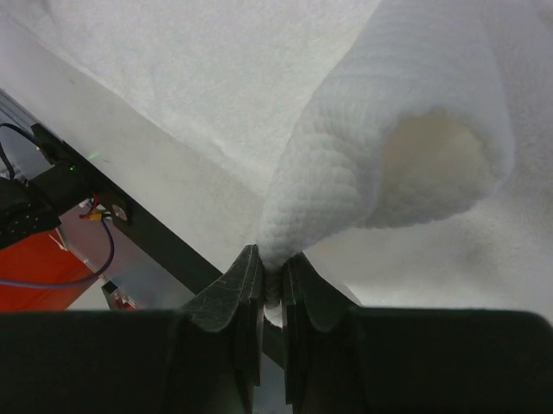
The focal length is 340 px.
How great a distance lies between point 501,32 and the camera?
0.131 metres

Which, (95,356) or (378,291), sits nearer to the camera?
(95,356)

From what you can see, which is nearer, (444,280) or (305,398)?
(305,398)

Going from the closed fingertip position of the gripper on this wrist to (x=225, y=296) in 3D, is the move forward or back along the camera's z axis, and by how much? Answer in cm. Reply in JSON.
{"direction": "back", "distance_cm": 6.3}

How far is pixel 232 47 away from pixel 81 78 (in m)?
0.221

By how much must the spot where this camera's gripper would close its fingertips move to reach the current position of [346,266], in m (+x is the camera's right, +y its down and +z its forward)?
(0.061, 0.030, 0.122)

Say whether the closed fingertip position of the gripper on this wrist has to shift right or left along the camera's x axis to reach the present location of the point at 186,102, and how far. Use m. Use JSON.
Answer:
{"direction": "left", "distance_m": 0.068}

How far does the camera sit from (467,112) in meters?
0.134

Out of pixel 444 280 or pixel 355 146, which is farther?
pixel 444 280

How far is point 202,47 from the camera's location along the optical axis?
0.226 metres

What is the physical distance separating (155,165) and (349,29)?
0.859 ft

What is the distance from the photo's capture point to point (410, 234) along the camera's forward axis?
0.211 metres

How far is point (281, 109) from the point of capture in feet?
0.719

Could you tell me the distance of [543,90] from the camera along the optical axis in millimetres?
134

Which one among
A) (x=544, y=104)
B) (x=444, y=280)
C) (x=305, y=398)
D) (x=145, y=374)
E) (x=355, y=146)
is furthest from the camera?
(x=444, y=280)

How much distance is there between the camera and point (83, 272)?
3.990 ft

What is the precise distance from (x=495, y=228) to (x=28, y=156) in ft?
2.391

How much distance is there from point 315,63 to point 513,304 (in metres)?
0.184

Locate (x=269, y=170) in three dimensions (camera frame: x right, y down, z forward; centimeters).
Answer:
(-0.4, -2.7, 26.1)

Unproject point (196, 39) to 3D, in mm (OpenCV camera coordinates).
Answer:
(-52, -111, 225)

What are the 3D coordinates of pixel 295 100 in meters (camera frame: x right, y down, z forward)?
(0.013, -0.065, 0.208)

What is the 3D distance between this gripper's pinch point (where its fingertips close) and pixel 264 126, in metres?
0.114

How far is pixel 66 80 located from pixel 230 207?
0.234m

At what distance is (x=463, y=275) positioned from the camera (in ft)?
0.690

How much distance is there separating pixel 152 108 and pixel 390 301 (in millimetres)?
260

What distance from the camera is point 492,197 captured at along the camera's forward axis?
169 millimetres

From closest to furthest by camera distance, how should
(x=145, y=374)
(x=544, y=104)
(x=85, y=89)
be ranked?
(x=145, y=374) < (x=544, y=104) < (x=85, y=89)
